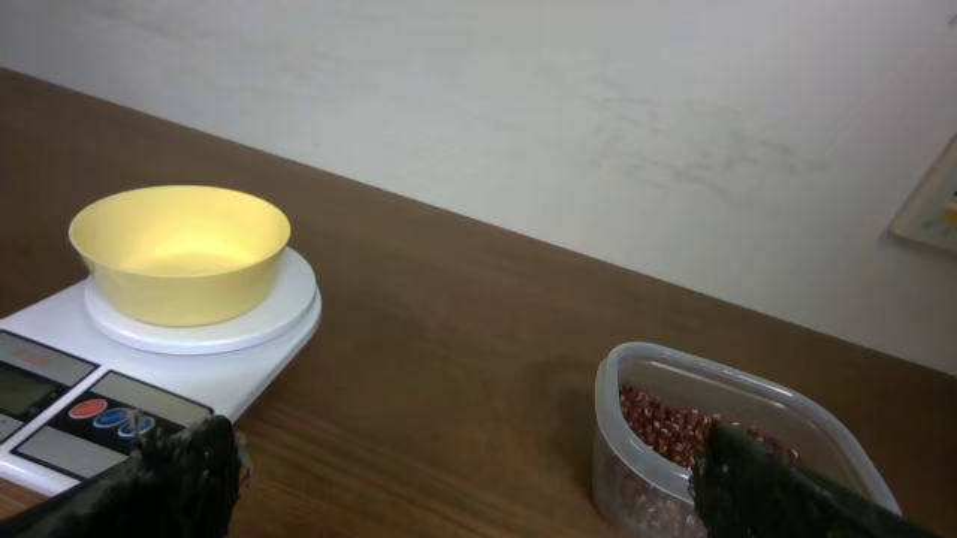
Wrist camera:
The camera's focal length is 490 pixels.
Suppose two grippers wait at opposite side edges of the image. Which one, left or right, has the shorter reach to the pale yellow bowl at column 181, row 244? left
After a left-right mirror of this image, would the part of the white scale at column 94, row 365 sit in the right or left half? right
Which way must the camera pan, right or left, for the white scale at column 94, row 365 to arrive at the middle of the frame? left
